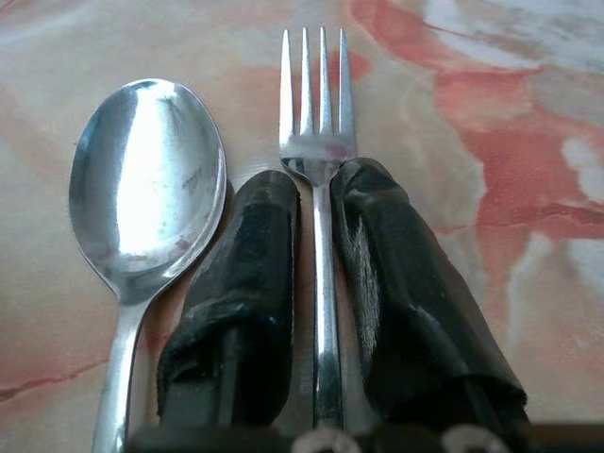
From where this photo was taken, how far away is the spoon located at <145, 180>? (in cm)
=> 9.8cm
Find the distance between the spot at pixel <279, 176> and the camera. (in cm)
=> 11.0cm
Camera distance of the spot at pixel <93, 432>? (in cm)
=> 7.7cm
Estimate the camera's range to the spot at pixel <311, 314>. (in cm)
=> 9.2cm
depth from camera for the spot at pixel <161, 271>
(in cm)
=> 9.1cm
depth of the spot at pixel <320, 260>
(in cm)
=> 9.9cm
